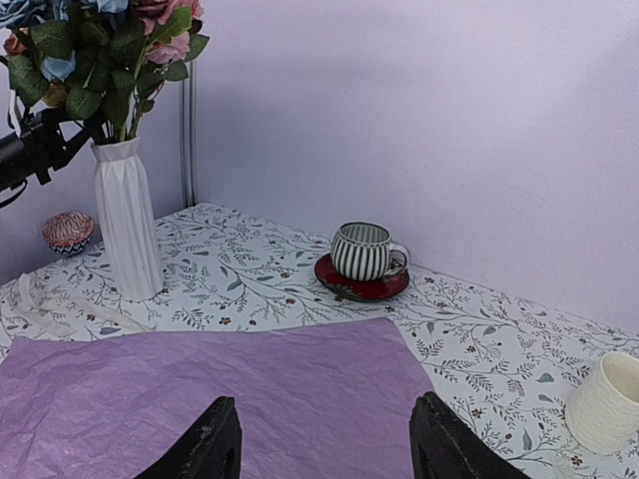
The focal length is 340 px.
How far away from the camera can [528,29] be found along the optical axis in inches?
15.23

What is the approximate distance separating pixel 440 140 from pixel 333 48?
10.18 inches

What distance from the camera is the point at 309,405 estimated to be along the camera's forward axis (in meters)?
0.330

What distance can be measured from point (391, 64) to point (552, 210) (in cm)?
36.4

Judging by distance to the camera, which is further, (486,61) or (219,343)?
(486,61)

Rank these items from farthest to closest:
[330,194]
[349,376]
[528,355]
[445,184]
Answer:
[330,194] > [445,184] > [528,355] > [349,376]

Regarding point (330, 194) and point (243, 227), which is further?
point (243, 227)

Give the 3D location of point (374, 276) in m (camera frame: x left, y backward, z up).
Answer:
(-0.085, -0.530, -0.061)

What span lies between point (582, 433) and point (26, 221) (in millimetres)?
954

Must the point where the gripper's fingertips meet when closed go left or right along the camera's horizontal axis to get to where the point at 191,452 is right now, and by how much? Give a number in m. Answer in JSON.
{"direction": "left", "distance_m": 0.030}

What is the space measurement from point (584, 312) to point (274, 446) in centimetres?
56.2

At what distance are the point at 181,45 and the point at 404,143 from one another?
39.1 cm

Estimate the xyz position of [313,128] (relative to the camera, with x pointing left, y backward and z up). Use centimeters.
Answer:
(1.5, -64.2, 21.4)

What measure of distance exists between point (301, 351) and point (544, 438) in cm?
31.5

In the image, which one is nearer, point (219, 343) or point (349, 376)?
point (349, 376)

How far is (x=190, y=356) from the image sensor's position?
37.6cm

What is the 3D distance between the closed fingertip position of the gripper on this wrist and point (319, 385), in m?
0.288

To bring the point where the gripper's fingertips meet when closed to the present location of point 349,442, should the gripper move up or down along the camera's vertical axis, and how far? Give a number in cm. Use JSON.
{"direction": "down", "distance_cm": 14.7}

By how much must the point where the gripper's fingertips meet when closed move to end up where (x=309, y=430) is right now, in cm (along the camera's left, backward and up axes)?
(1.3, -20.7, -13.9)

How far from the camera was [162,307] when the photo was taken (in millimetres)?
459

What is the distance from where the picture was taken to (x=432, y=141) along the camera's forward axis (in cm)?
53.6

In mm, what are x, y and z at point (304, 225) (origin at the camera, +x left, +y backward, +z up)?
(36, -734, 28)

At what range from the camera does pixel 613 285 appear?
17.14 inches

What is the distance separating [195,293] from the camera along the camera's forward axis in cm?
50.1

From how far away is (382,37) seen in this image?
1.676 ft

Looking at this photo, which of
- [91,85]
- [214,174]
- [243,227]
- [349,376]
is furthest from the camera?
[214,174]

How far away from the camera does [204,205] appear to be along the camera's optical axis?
847 millimetres
